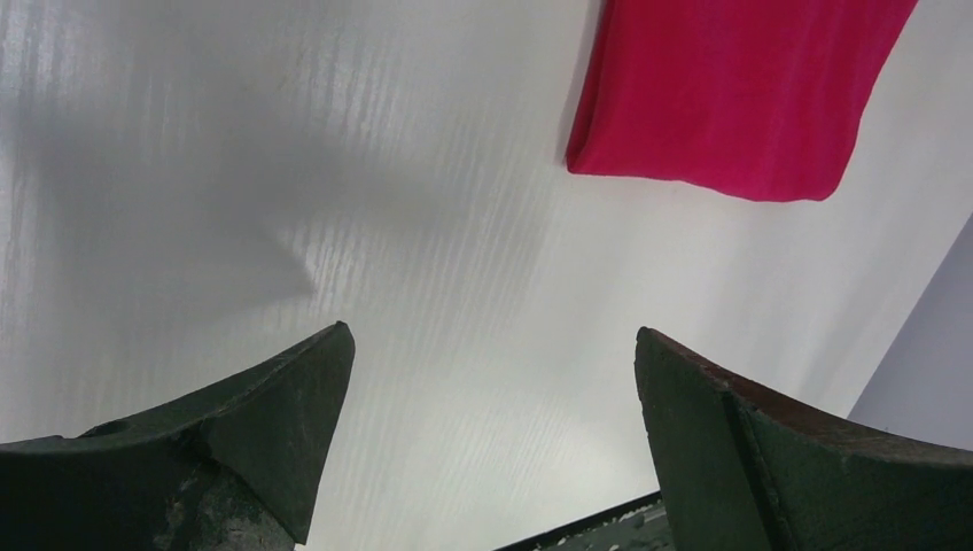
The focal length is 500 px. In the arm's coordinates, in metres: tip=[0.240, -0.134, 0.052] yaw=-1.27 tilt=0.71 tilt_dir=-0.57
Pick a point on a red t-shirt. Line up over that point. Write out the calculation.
Red t-shirt: at (731, 80)
Going straight down, the gripper lands at: (422, 280)
Offset right in the image ≈ 0.154 m
Offset up in the image ≈ 0.066 m
Image right, in the arm's axes = (cos(yaw), sin(yaw)) = (cos(-1.27), sin(-1.27)) = (0.296, -0.955)
Image up, in the arm's axes = (-sin(yaw), cos(yaw)) = (0.955, 0.296)
Move = offset right · image right + offset up · image up = 0.154 · (0.296, -0.955) + 0.066 · (0.955, 0.296) = (0.109, -0.128) m
Target = tip + move = (0.240, -0.134) + (0.109, -0.128) = (0.349, -0.262) m
Distance to move = √(0.109² + (-0.128)²) = 0.168 m
Lined up already (within 0.02 m)? 0.168 ≥ 0.02, so no
